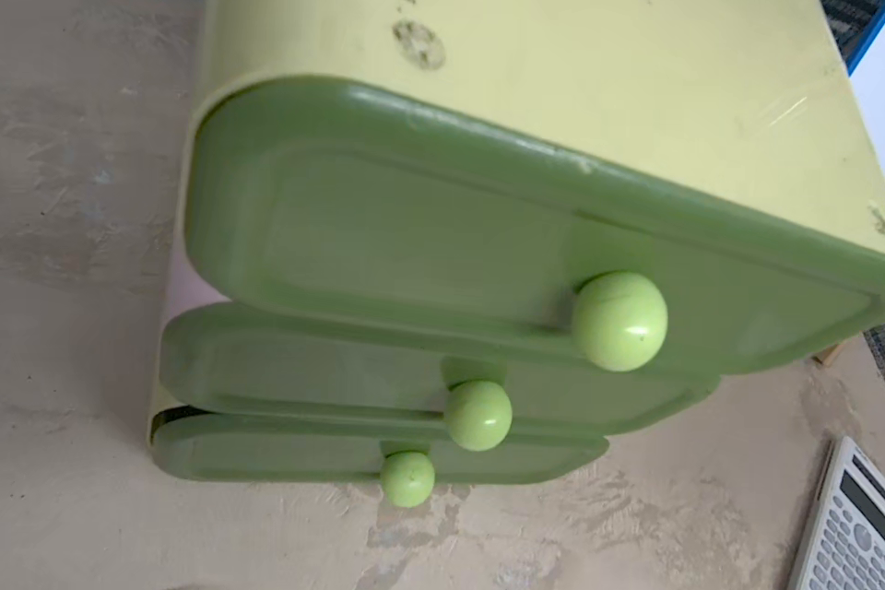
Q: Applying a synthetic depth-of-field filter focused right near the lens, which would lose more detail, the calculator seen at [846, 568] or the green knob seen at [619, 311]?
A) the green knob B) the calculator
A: B
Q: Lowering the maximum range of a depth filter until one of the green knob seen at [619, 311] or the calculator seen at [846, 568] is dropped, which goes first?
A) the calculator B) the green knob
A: A
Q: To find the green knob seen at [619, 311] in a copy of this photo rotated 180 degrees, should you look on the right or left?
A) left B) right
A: A
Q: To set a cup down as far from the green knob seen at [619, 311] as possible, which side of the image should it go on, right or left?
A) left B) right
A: A
